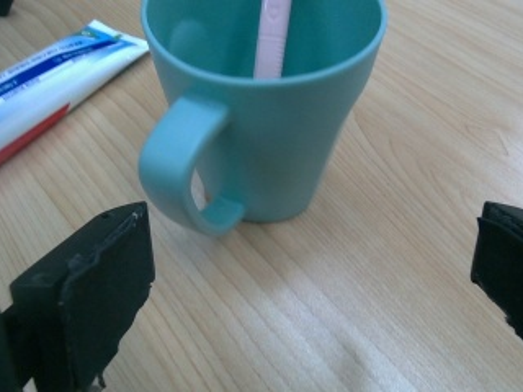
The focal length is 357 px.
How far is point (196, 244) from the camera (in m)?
0.18
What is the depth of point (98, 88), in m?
0.24
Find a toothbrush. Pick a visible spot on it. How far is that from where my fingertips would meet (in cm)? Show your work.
Where the fingertips would meet: pixel (308, 216), depth ≈ 11.2 cm
Toothbrush: pixel (272, 38), depth ≈ 15.1 cm
Forward = object depth − fingertip depth = 15.1 − 11.2 = 3.9 cm
Right of the fingertips ≈ -1.2 cm
Down from the fingertips ≈ -7.4 cm
Straight-line distance = √(forward² + right² + down²) = √(3.9² + (-1.2)² + (-7.4)²) = 8.5 cm
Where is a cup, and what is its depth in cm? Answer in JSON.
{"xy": [278, 105], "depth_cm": 10.9}
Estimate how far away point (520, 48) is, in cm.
28.4
